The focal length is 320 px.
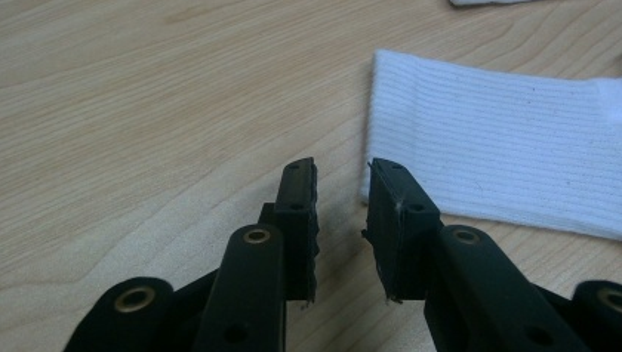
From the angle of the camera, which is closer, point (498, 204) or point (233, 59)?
point (498, 204)

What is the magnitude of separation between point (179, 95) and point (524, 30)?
17.3cm

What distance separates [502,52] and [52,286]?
0.697 feet

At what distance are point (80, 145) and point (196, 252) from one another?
72mm

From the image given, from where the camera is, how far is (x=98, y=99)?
0.479ft

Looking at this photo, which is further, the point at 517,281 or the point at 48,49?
the point at 48,49

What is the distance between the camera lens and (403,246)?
0.073 meters

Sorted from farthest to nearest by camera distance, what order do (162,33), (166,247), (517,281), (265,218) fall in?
1. (162,33)
2. (166,247)
3. (265,218)
4. (517,281)

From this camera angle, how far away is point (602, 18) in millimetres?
163

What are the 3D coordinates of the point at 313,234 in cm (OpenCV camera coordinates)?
(0.1, 1.5, 8.3)

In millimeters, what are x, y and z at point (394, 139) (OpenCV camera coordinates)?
(33, -14, 126)

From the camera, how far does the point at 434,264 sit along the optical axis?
7.0cm

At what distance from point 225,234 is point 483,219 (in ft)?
0.313

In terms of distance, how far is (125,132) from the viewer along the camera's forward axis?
13.8 cm

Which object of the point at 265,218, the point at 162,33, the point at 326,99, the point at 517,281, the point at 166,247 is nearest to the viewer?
the point at 517,281

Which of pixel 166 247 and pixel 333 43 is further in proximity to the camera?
pixel 333 43

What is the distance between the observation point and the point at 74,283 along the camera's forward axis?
4.39 inches

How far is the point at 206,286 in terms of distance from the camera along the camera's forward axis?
0.226ft

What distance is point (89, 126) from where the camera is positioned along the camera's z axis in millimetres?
140

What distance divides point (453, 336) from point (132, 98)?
0.153 metres

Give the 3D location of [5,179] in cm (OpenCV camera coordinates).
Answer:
(-12.3, 0.2, 12.9)

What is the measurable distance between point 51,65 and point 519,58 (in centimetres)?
22.6

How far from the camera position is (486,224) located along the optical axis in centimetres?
11.8
